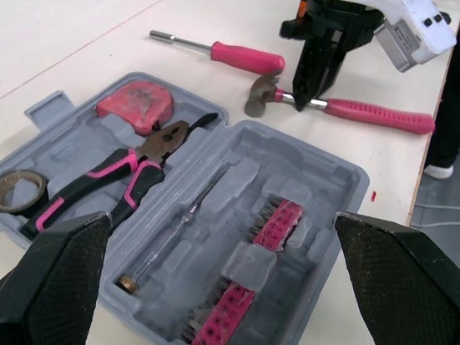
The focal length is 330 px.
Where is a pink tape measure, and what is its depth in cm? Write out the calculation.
Location: (134, 104)
Edges: (111, 93), (170, 118)
Size in the image = √((170 - 111)² + (118 - 93)²) = 64 px
Physical size ≈ 6.1 cm
Depth = focal length × physical size / size in the image = 330 × 6.1 / 64 = 31.5 cm
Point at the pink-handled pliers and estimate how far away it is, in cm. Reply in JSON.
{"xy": [117, 177], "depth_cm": 26.1}
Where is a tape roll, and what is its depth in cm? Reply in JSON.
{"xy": [17, 189], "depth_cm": 25.3}
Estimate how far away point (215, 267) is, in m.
0.22
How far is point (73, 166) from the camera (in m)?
0.27
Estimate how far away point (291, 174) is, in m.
0.27
